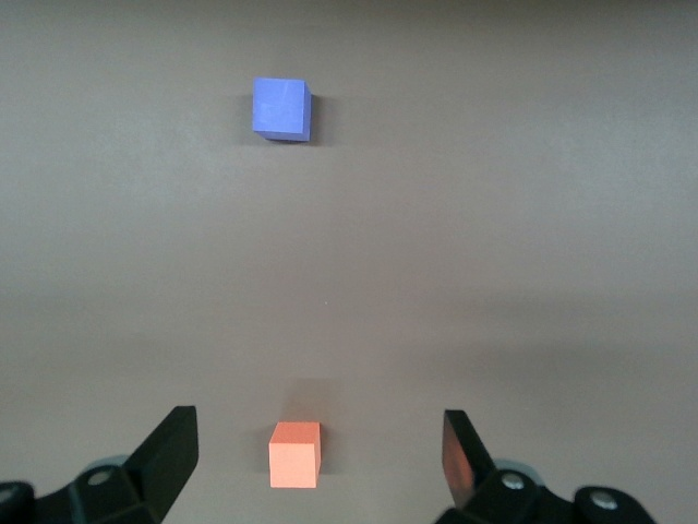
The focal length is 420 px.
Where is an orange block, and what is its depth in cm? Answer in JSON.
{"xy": [295, 444], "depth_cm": 54.5}
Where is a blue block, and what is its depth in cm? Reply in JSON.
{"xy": [279, 98], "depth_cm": 48.5}
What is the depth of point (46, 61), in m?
0.543
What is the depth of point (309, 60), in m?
0.533
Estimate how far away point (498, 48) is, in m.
0.525
